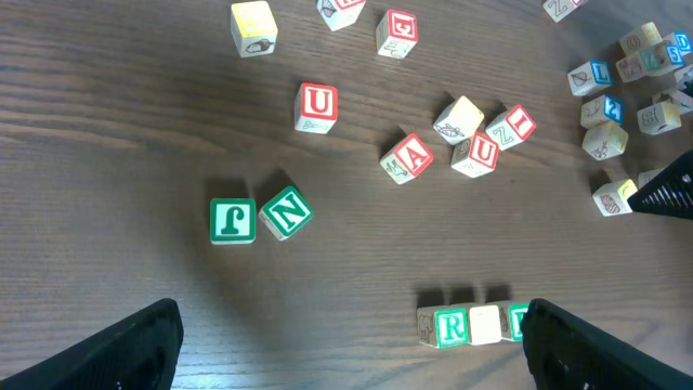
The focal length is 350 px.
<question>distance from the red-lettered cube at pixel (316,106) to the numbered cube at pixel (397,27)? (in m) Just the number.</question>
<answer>0.12</answer>
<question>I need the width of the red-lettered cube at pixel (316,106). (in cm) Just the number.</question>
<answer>3</answer>
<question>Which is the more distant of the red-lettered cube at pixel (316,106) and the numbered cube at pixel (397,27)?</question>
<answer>numbered cube</answer>
